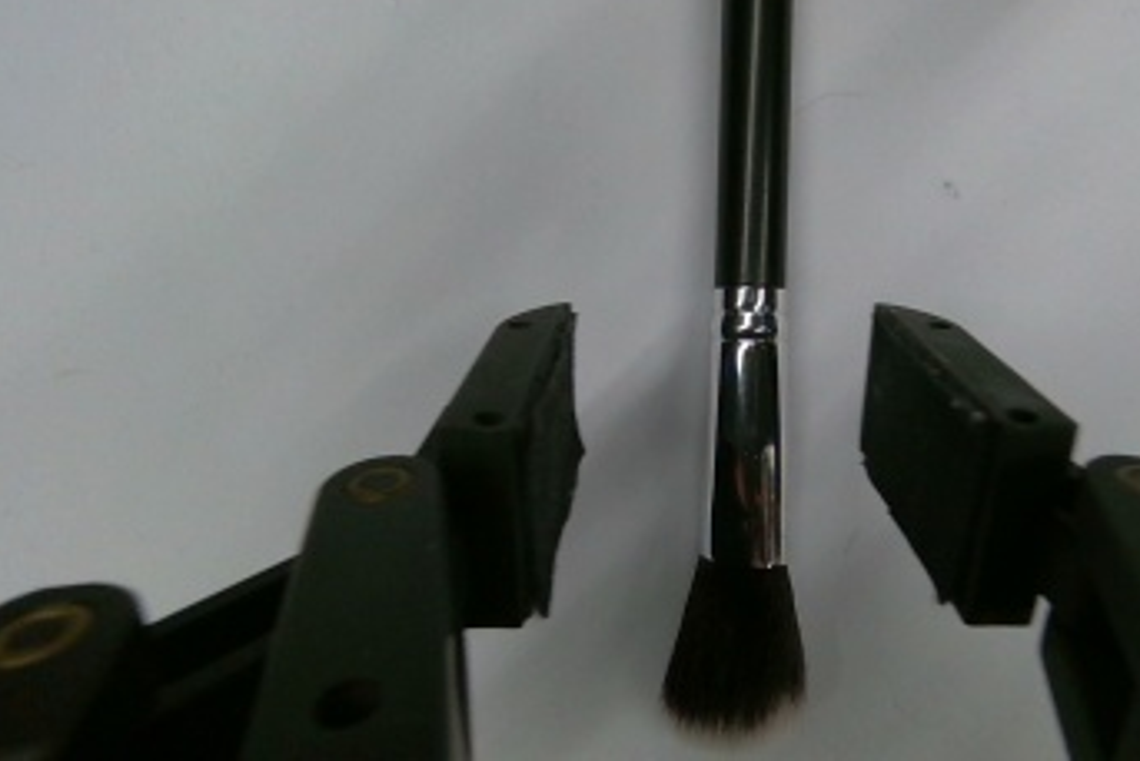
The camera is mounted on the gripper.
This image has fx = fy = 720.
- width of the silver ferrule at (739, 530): 0.01 m
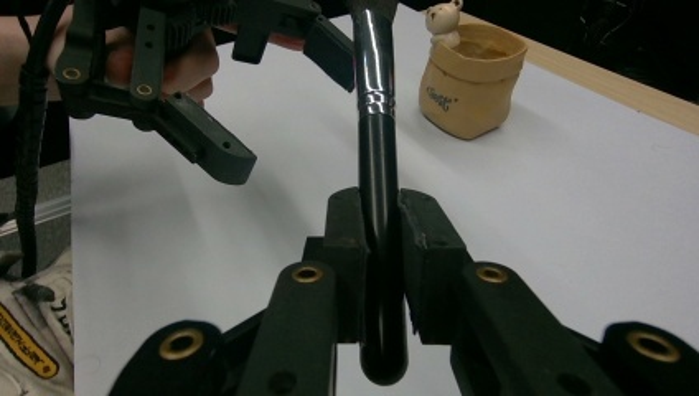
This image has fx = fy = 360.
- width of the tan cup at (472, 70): 0.08 m
